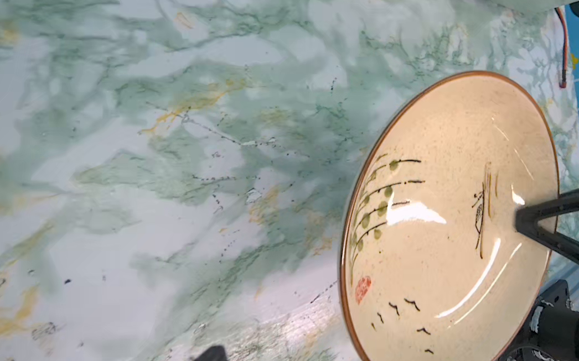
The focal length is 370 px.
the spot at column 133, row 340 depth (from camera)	0.259 m
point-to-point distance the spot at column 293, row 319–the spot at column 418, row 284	0.114 m
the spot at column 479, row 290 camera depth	0.244 m
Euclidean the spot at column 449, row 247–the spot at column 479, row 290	0.044 m
